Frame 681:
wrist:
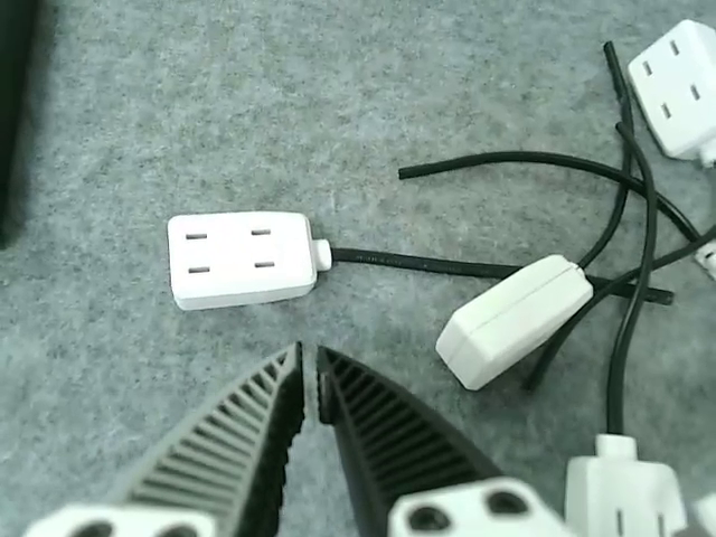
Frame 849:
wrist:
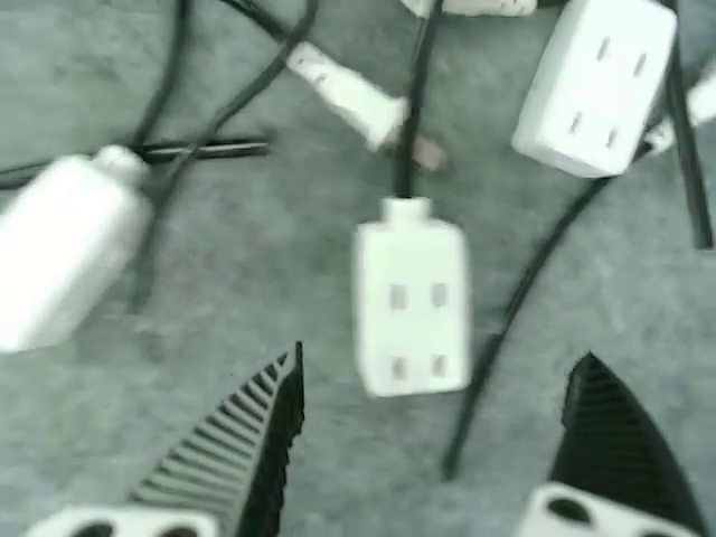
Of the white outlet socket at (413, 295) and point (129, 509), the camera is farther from the white outlet socket at (413, 295).
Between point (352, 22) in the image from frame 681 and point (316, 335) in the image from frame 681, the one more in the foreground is point (316, 335) in the image from frame 681.
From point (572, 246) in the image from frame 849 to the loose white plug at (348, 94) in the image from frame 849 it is 0.089m.
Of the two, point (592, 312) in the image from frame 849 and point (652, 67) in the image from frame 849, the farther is point (592, 312) in the image from frame 849.
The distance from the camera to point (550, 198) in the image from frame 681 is 0.208m.
